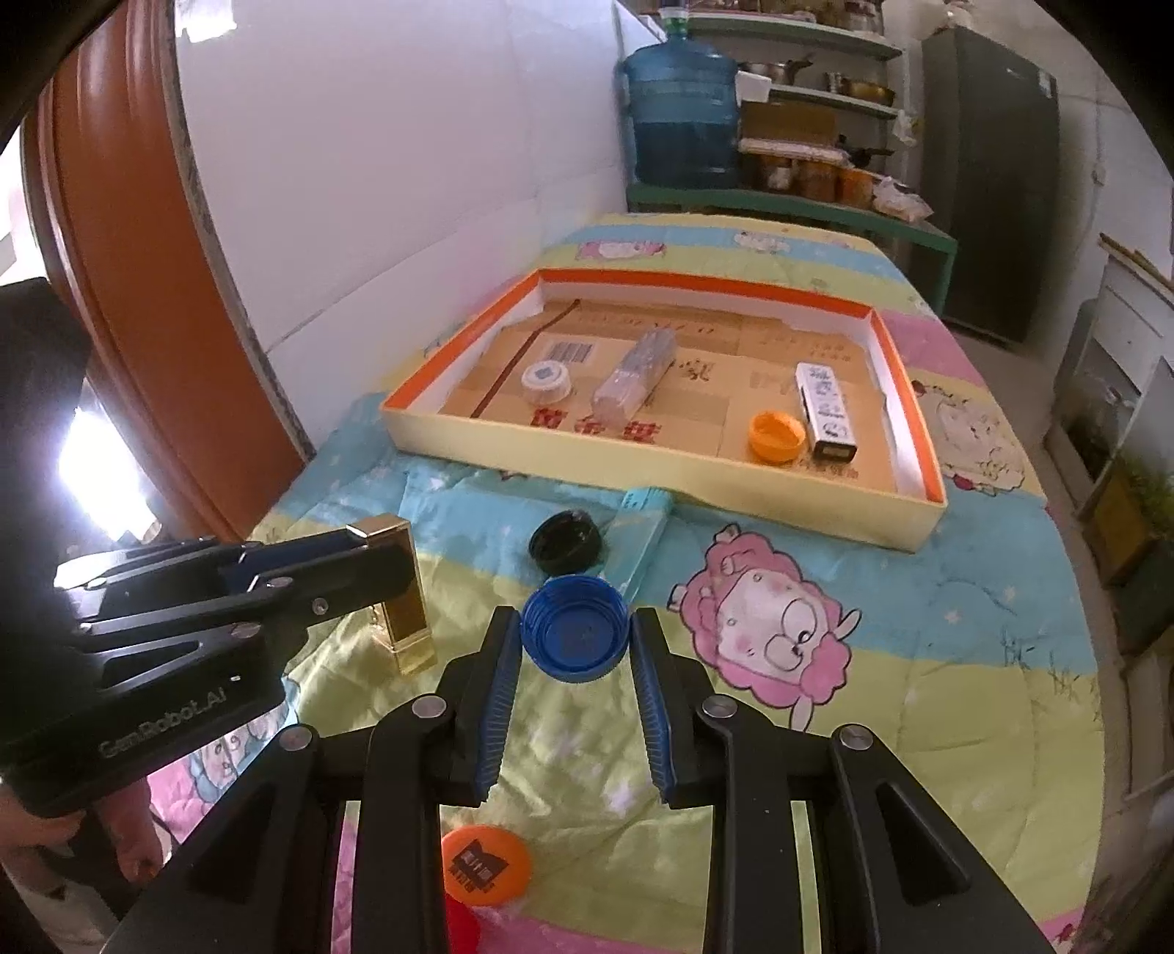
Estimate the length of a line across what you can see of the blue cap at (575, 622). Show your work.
Physical span ~ 3.0 cm
Edge pixels: (575, 574), (575, 682)
Apparent span = 682 - 574 = 108 px
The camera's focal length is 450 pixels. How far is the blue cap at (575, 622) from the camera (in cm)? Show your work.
Depth = focal length * physical span / apparent span = 450 * 3.0 / 108 = 12.5 cm
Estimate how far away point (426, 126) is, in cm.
29.3
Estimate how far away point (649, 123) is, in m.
0.77
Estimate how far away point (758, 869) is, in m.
0.04
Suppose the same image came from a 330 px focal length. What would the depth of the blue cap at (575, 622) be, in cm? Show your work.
Depth = focal length * physical span / apparent span = 330 * 3.0 / 108 = 9.2 cm
